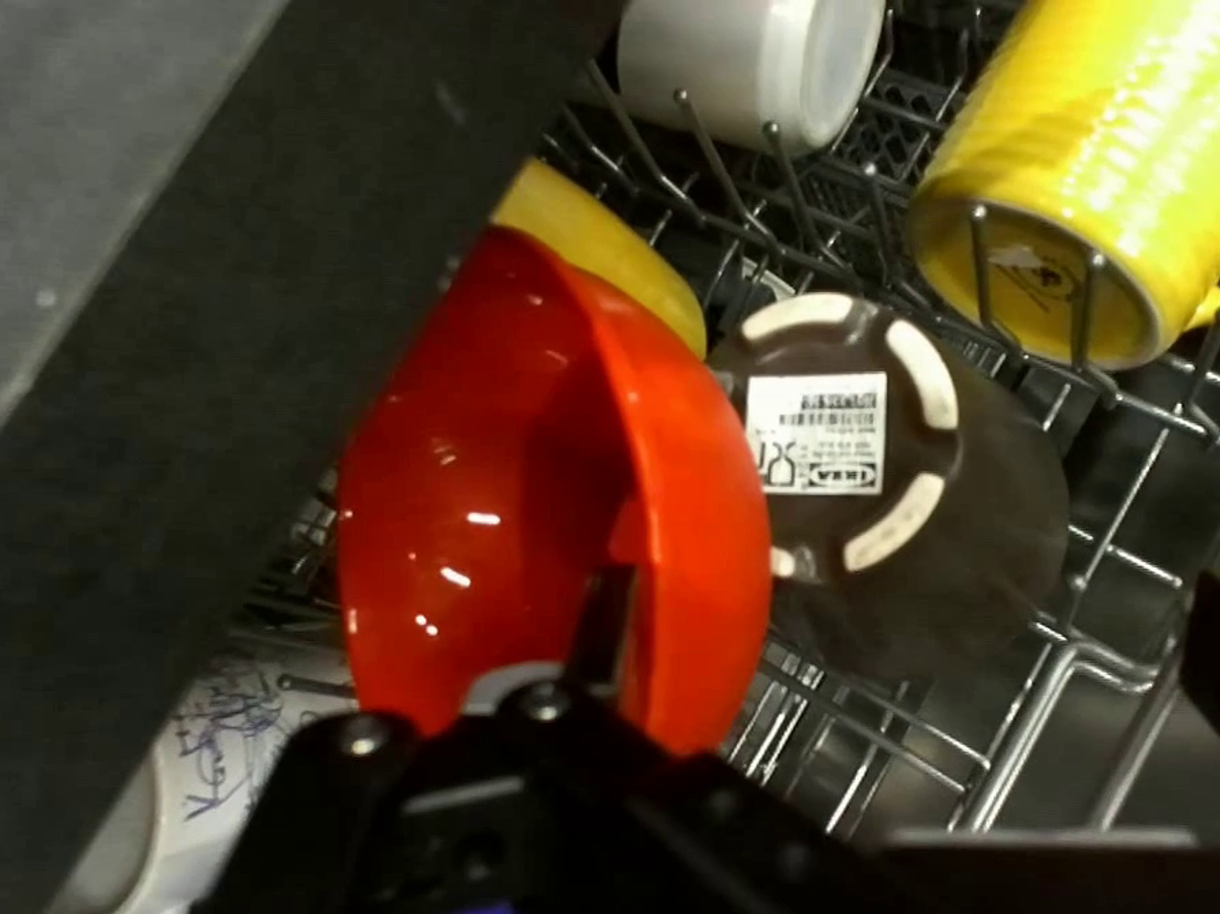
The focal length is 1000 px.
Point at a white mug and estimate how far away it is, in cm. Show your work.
Location: (764, 59)
Edge pixels: (617, 77), (867, 77)
Apparent size = 867 - 617 = 250 px
Real size ≈ 8.2 cm
Depth = focal length × real size / apparent size = 1000 × 8.2 / 250 = 32.8 cm
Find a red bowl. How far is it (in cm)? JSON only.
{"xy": [552, 420], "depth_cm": 24.7}
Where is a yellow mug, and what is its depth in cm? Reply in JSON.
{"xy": [1122, 148], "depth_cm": 24.4}
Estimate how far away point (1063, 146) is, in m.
0.247
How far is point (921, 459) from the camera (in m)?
0.207
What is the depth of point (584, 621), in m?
0.135
